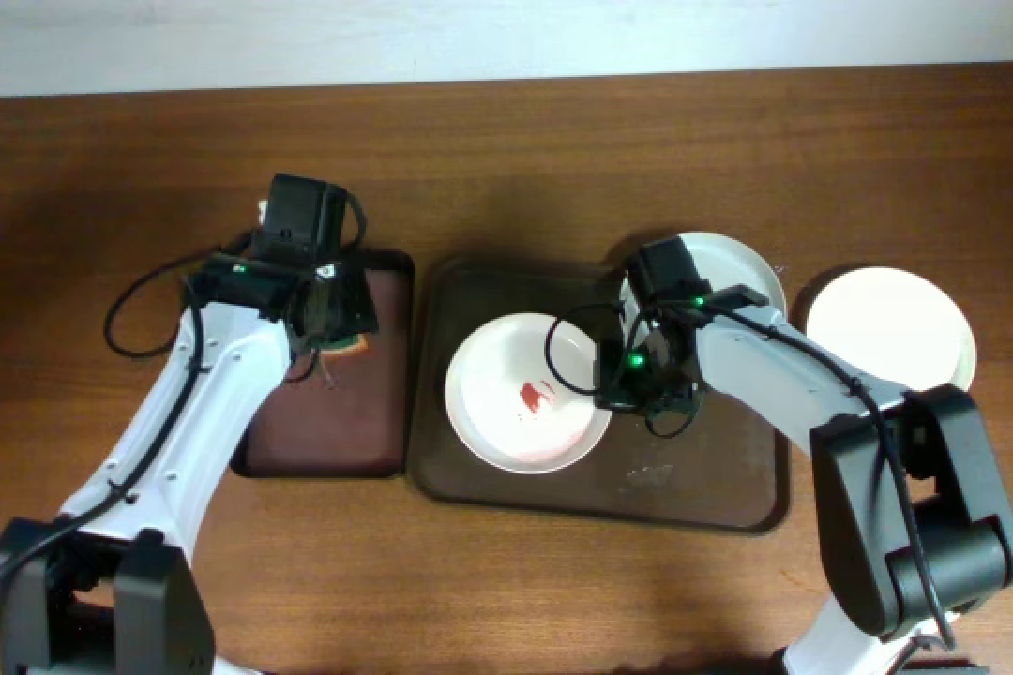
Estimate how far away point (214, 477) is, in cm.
50.5
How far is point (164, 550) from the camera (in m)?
0.425
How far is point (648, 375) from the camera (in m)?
0.799
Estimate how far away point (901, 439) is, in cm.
51.0
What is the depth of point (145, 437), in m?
0.477
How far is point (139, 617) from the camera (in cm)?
41.9
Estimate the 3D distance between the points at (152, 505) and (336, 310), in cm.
29.4
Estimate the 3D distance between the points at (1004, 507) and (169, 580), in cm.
44.8
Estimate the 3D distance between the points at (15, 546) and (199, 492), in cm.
9.4
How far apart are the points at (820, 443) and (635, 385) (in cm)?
34.6
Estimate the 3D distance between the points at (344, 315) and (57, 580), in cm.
34.6
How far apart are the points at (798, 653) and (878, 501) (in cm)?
24.7
